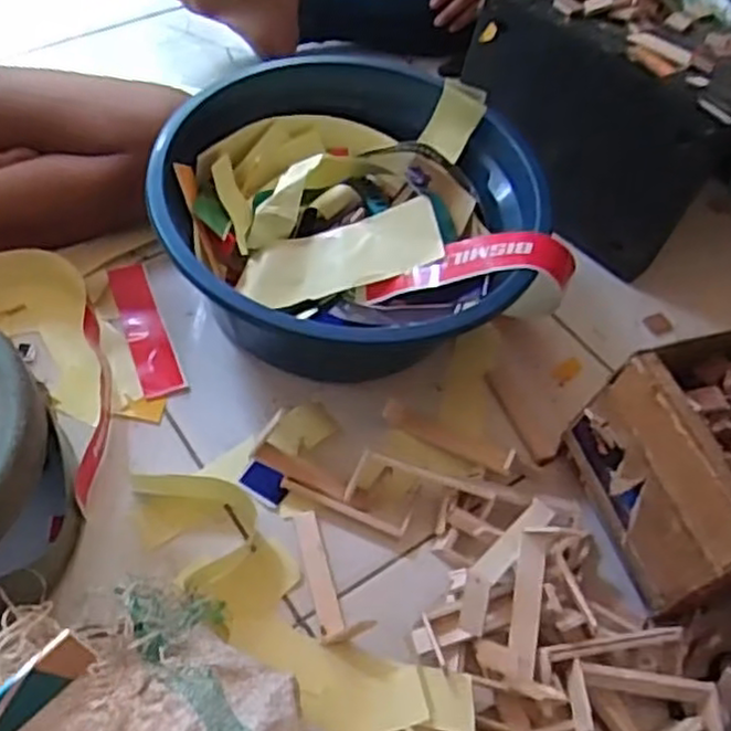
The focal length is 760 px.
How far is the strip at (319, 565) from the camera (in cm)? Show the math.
Endpoints: (301, 511), (334, 633)
True size ≈ 10.4 cm
Apparent size = sqrt((334 - 301)^2 + (633 - 511)^2) = 126 px
Depth = focal length * true size / apparent size = 760 * 10.4 / 126 = 62.7 cm
